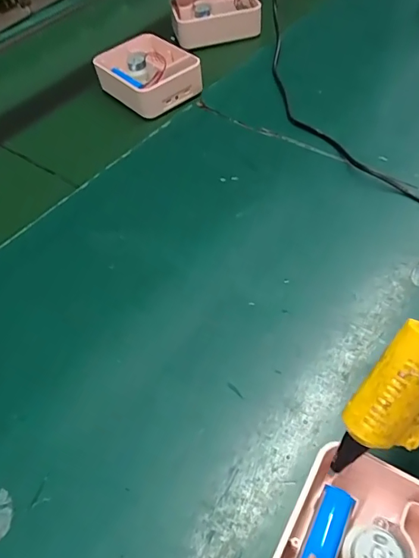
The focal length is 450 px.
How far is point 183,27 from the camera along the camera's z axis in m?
0.659

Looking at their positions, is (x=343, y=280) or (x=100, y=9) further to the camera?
(x=100, y=9)

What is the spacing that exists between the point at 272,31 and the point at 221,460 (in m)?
0.586

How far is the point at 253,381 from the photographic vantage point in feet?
1.083

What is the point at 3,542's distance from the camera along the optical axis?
27.9 cm

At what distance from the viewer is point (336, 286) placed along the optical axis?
0.374m

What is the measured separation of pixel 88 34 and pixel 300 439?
89.2 centimetres

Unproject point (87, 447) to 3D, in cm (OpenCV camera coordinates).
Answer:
(-8.5, 11.7, 31.1)

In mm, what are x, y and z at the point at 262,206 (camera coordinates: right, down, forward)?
(52, -71, 437)

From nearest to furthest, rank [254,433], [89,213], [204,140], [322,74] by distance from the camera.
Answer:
[254,433], [89,213], [204,140], [322,74]

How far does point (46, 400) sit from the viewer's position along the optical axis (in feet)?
1.103

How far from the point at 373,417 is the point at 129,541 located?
0.167 metres

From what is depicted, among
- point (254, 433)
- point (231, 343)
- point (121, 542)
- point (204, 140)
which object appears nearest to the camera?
point (121, 542)

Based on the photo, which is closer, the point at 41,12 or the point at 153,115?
the point at 153,115

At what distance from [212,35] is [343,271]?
47.0 centimetres

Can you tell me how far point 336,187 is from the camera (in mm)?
449

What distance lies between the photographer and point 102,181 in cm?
48.6

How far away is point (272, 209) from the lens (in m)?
0.433

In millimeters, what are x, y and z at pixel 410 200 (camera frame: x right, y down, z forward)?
(193, -76, 428)

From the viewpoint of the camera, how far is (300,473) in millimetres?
290

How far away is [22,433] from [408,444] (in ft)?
0.840

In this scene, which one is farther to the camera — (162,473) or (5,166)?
(5,166)

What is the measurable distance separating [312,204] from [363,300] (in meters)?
0.120
